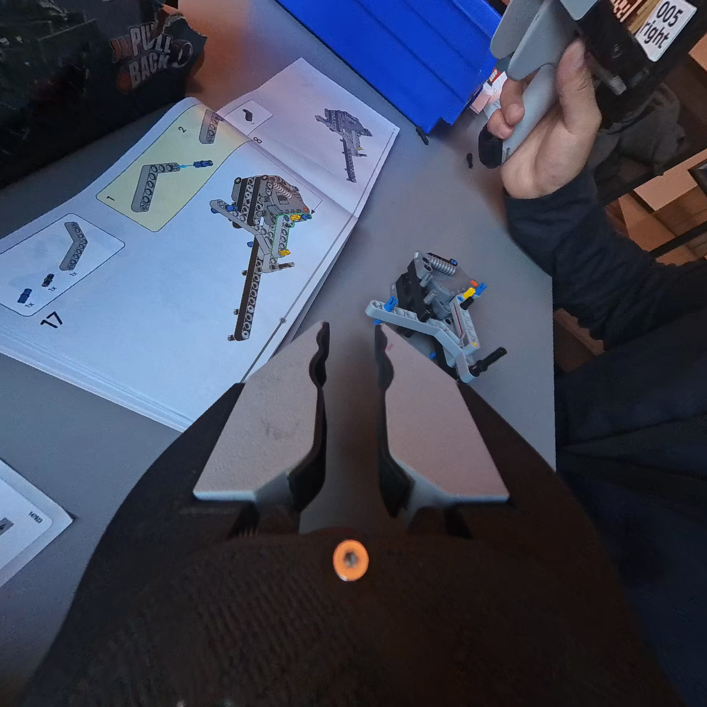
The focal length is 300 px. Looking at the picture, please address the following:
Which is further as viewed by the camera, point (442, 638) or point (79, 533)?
point (79, 533)

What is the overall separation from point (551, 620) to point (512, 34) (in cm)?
38.2

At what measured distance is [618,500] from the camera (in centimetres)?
23.7

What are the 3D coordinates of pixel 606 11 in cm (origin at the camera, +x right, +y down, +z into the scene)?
(17.1, -23.1, 20.1)

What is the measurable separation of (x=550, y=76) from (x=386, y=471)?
13.96 inches

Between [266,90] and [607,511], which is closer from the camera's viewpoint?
[607,511]

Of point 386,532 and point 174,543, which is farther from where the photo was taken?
point 386,532

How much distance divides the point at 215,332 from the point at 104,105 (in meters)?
0.143

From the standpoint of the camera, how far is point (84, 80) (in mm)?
148

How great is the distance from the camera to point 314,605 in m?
0.045

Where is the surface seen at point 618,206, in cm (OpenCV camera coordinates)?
(344.7, -191.7, 386.5)

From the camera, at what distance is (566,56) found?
0.227 metres

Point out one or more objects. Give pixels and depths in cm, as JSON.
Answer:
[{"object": "open instruction booklet", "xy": [191, 237], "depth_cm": 16.6}, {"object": "blue bin", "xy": [390, 49], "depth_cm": 33.3}]

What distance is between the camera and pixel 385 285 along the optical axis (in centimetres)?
23.2

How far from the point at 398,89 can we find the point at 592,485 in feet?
1.536

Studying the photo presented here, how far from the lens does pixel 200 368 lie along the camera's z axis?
0.476 ft

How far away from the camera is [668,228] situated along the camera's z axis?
12.559 ft

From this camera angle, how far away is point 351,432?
16.9 centimetres
